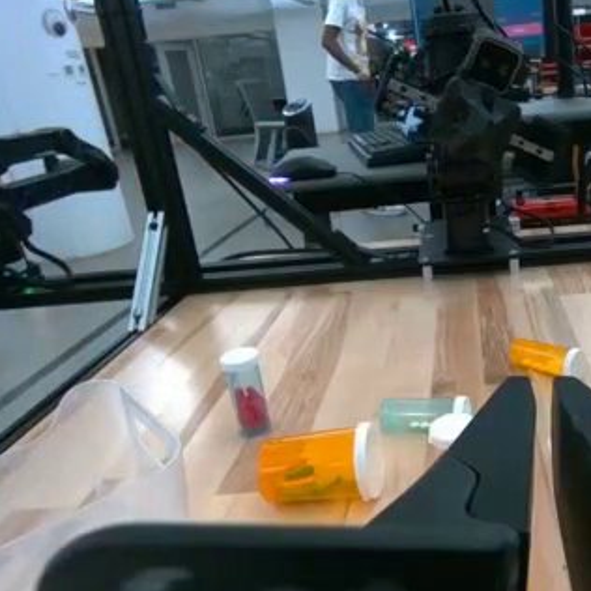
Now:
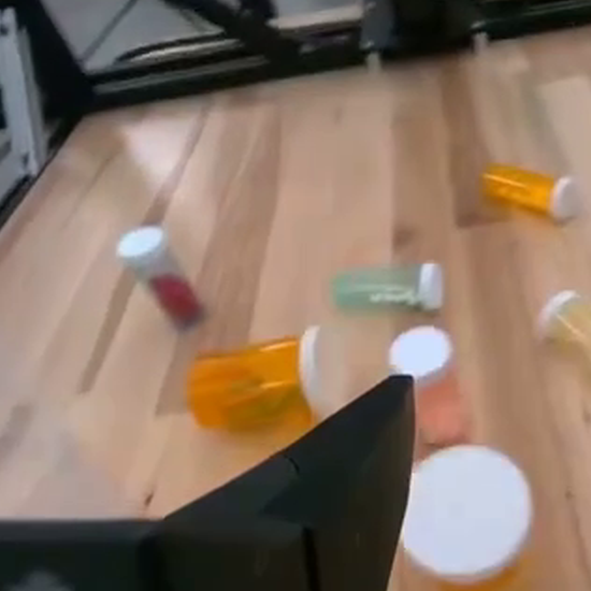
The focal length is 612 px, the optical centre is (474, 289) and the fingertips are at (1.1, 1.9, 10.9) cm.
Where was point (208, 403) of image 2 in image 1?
[269, 480]
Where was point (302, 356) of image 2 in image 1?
[356, 445]
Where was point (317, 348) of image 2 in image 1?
[368, 442]
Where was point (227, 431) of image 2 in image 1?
[280, 504]
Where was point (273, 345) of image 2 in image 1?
[334, 431]
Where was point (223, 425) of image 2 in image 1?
[277, 500]
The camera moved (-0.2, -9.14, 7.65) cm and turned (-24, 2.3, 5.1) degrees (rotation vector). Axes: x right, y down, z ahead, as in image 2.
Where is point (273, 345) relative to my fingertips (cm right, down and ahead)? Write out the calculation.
Match in image 1: (334, 431)
Lens distortion: small
With the camera's turn undone = (334, 431) rotated by (24, -2.3, -5.1) degrees = (311, 184)
Parallax in y = 184 - 345 = -161 px
Pixels from centre = 184 - 289 = -105 px
Depth = (focal length × move down - pixels from centre × move ahead) / parallax = (612 × (-9.14) - (-105) × 7.65) / (-161) = (-5593.68 - (-803.25)) / (-161) = -4790.43 / (-161) = 29.8 cm
Right of the camera = (x - centre x) × depth / focal length = (273 - 474) × 29.8 / 612 = -9.8 cm
Down from the camera = (y - centre y) × depth / focal length = (345 - 289) × 29.8 / 612 = 2.7 cm
From the fingertips = (right, down, depth) - fingertips = (-9.8, 2.7, 29.8) - (1.1, 1.9, 10.9) = (-10.9, 0.8, 18.9) cm
Between the fingers? no
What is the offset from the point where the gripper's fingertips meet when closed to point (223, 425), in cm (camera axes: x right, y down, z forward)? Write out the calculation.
Match in image 1: (277, 500)
Lens distortion: small
With the camera's turn undone = (277, 500) rotated by (24, -2.3, -5.1) degrees = (269, 254)
Parallax in y = 254 - 425 = -171 px
Pixels from centre = 254 - 289 = -35 px
Depth = (focal length × move down - pixels from centre × move ahead) / parallax = (612 × (-9.14) - (-35) × 7.65) / (-171) = (-5593.68 - (-267.75)) / (-171) = -5325.93 / (-171) = 31.1 cm
Right of the camera ≈ -12.9 cm
Down from the camera ≈ 7.0 cm
From the fingertips = (right, down, depth) - fingertips = (-12.9, 7.0, 31.1) - (1.1, 1.9, 10.9) = (-14.0, 5.1, 20.2) cm
Between the fingers? no
